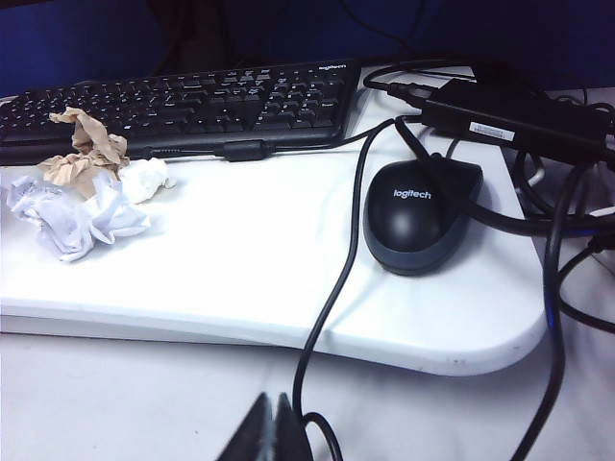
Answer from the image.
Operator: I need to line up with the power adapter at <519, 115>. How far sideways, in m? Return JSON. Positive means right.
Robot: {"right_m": 0.159}
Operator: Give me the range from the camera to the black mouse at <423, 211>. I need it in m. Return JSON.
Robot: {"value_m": 0.225}
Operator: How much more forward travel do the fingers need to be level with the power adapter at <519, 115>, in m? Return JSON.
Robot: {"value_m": 0.268}
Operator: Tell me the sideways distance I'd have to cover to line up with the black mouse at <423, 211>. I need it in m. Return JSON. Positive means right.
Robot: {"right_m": 0.063}
